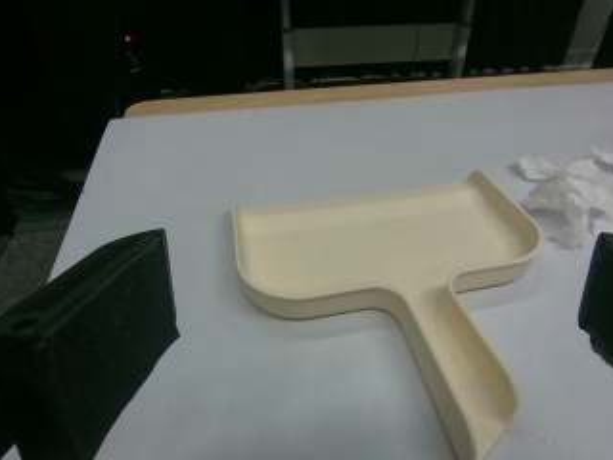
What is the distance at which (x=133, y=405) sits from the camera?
178mm

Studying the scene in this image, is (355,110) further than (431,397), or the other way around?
(355,110)

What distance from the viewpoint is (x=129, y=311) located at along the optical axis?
75mm

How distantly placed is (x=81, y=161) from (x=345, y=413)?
4.646ft

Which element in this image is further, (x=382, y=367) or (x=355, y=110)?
(x=355, y=110)

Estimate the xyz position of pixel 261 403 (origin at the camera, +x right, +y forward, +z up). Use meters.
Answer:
(-0.019, 0.176, -0.073)

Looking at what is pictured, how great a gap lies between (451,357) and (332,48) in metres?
1.69

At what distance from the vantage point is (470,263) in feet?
0.77

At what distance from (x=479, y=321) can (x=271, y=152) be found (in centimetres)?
21.6

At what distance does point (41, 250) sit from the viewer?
48.08 inches

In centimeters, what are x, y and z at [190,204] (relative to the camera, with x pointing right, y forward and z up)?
(-7.9, 29.3, 1.8)

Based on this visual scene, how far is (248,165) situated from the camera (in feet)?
1.09

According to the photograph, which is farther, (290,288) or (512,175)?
(512,175)

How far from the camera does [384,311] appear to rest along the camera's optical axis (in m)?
0.21

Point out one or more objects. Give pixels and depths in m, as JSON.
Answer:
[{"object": "rigid cream dustpan", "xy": [382, 253], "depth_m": 0.244}]

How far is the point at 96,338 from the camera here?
2.61 inches

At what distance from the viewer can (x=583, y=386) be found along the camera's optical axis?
0.570ft

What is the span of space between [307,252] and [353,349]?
0.233ft
